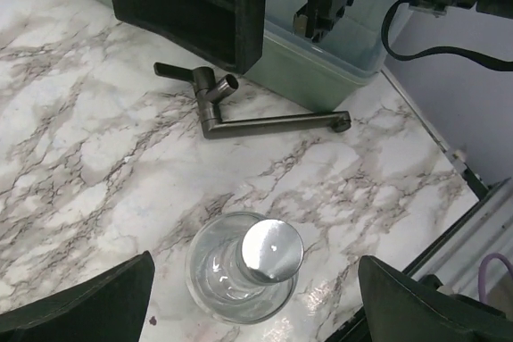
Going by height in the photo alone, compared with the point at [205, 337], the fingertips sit higher.
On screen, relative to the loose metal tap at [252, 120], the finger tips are lower.
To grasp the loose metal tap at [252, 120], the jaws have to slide left.
